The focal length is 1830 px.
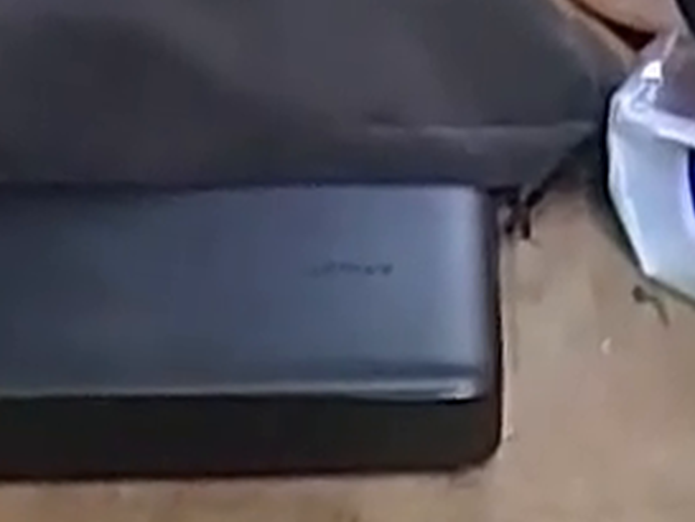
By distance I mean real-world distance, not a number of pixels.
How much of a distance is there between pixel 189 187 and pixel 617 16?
148 millimetres

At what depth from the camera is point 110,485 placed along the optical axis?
0.375 metres

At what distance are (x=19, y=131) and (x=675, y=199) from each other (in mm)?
149

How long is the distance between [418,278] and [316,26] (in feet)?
0.263

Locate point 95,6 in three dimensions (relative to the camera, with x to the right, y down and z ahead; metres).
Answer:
(-0.056, -0.057, 0.424)

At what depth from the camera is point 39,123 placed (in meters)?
0.420

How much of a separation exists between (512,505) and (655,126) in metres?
0.104

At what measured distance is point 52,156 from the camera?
1.384 feet

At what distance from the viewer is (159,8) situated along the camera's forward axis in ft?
1.405

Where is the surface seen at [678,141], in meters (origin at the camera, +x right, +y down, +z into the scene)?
(0.076, -0.028, 0.418)

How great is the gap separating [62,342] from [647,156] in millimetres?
139

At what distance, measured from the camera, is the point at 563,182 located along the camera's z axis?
43.5 centimetres

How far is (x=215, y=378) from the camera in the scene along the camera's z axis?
36.5cm

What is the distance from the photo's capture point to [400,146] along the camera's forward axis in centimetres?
42.9

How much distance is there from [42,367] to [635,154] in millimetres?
143

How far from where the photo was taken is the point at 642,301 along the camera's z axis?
1.357ft

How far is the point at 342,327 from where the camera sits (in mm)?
374

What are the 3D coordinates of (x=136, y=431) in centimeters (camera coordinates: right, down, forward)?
(-4.1, 3.3, 37.0)
